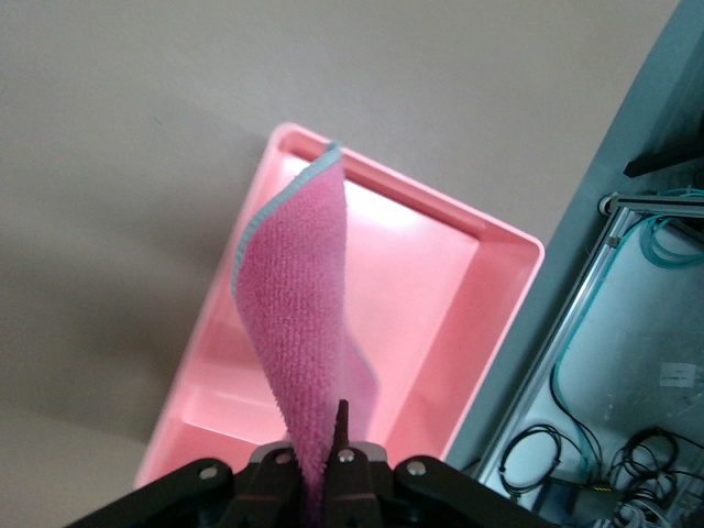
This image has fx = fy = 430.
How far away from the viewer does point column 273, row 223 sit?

approximately 0.140 m

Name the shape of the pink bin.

Rectangular with rounded corners

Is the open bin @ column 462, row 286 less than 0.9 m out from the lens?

yes

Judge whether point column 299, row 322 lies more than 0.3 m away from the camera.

no

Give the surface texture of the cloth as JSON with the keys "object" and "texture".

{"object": "cloth", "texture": "fuzzy, towel-like"}

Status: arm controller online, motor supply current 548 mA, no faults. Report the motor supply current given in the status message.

The motor supply current is 548 mA.

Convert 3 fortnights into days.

3 fortnights is 42 days.

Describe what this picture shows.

A black gripper holds a pink cloth with a blue-grey edge above a pink bin on a pale surface, with coiled cables off to the right.

